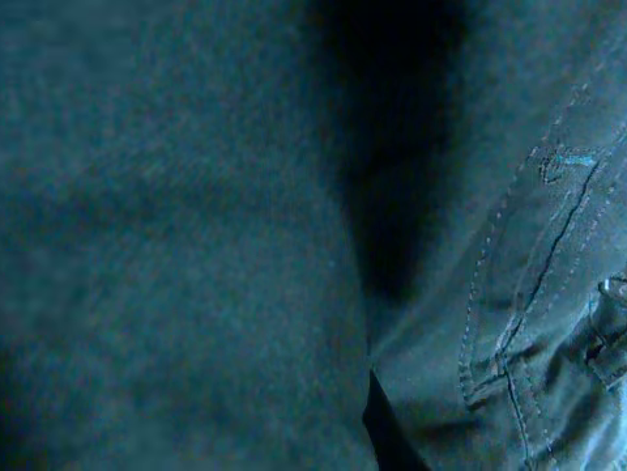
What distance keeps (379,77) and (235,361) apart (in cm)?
6.1

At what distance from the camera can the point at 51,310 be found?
0.056 m

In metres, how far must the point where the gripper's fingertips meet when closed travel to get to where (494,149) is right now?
0.072

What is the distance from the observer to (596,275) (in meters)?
0.156

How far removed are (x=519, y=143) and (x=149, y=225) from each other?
9.8 centimetres

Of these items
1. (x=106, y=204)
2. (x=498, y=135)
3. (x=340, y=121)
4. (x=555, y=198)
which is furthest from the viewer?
(x=555, y=198)

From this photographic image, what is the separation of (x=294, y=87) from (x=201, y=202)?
0.027 m

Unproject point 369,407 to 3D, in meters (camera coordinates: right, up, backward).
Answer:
(0.010, -0.029, -0.072)

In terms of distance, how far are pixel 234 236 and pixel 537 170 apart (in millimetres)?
99

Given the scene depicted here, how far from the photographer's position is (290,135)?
7.8 cm

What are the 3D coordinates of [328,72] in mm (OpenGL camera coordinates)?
(3, 30, -79)

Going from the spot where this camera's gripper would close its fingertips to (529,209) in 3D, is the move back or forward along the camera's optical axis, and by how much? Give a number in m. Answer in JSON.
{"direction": "forward", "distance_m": 0.034}

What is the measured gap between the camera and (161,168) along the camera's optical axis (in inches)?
2.52

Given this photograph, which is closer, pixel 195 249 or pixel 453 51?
pixel 195 249

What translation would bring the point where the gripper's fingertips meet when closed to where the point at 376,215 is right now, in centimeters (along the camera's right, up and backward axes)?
(1.0, 3.9, -0.5)

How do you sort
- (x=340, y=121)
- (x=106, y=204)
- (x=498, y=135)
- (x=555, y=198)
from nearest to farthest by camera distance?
1. (x=106, y=204)
2. (x=340, y=121)
3. (x=498, y=135)
4. (x=555, y=198)

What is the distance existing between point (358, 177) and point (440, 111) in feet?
0.082

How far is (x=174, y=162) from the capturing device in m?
0.065

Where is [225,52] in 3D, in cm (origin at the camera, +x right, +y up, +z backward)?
(-1.3, 2.8, -6.6)

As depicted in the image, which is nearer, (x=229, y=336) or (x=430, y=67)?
(x=229, y=336)

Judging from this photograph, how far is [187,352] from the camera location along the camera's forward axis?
0.064 m

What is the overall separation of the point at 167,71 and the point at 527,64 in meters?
0.086

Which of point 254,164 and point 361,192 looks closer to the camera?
point 254,164

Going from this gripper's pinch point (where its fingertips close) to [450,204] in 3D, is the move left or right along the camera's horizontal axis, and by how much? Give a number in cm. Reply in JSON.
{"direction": "right", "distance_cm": 3.0}

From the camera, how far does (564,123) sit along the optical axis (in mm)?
122

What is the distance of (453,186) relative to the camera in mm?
106

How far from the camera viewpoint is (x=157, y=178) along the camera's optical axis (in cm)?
6.4
